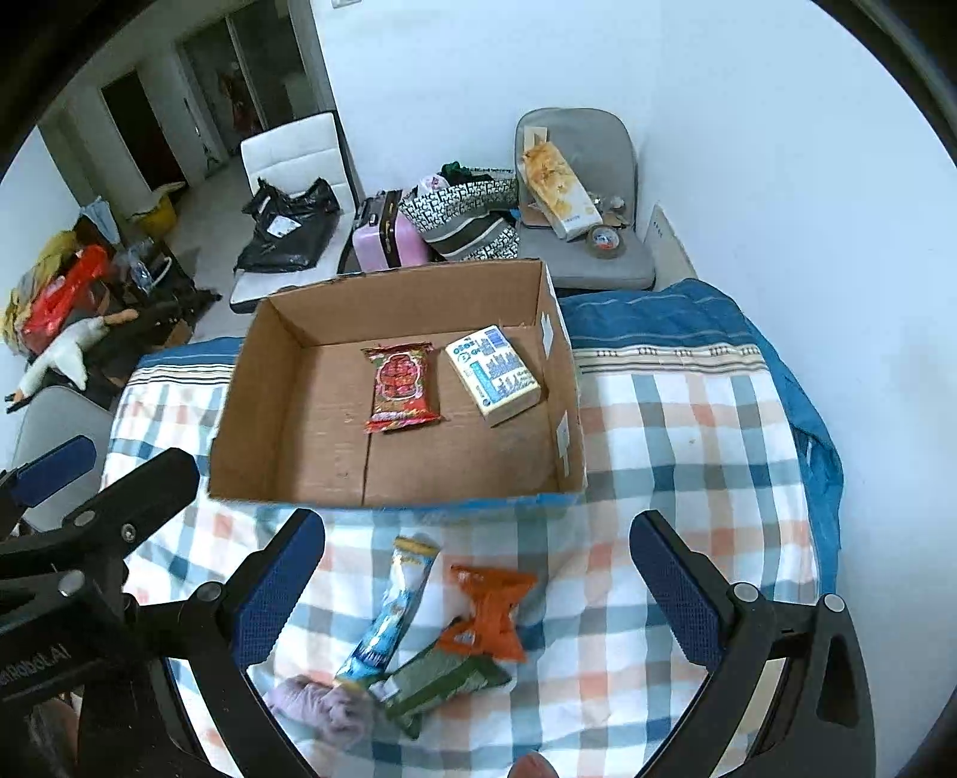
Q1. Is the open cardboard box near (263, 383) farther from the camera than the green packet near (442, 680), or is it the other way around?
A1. open cardboard box

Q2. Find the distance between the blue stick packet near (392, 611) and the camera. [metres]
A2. 0.297

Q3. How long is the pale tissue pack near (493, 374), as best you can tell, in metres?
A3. 0.098

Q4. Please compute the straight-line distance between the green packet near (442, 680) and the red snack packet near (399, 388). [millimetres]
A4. 299

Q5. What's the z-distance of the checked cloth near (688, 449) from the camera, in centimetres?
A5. 35.2

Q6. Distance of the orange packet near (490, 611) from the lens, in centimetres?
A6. 27.9

